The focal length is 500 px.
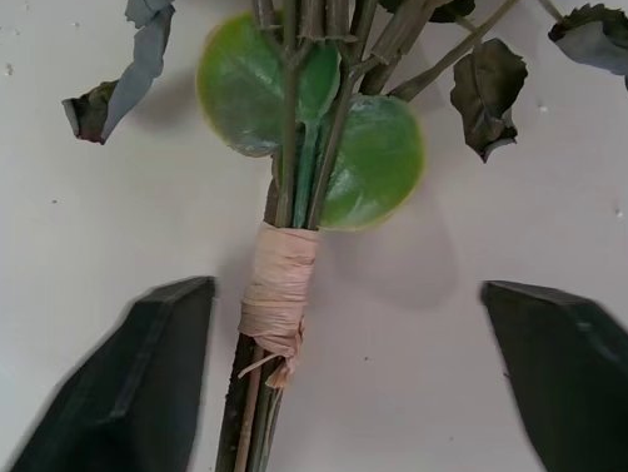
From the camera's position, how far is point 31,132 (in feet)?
0.41

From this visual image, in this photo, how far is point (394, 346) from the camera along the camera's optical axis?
12.6cm

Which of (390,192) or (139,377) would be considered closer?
(139,377)

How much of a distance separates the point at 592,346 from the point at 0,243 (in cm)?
12.9

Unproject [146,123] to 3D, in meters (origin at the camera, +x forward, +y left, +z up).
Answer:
(0.125, 0.043, 0.029)

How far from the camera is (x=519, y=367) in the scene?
3.65 inches

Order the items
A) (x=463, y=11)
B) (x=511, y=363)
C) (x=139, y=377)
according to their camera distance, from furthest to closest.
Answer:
(x=463, y=11)
(x=511, y=363)
(x=139, y=377)

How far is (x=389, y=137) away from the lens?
0.11 meters

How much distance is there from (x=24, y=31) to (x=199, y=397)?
0.346ft

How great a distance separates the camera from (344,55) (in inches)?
3.86

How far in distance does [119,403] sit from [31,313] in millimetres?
75

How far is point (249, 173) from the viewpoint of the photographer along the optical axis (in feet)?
0.42

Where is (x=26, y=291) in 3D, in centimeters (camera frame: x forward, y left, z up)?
(12.0, 7.1, -1.4)

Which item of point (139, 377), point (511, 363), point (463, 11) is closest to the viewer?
point (139, 377)

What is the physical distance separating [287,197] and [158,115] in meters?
0.05

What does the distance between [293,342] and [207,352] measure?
1.9 centimetres

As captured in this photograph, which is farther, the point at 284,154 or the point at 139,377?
the point at 284,154

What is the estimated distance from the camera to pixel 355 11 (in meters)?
0.10

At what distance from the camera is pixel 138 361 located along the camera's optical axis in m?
0.07

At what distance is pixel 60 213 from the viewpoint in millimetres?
122

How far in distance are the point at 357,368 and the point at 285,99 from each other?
0.223 feet

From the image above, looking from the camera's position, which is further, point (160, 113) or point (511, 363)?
point (160, 113)

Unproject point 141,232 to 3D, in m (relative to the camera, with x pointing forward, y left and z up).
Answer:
(0.123, 0.043, 0.001)
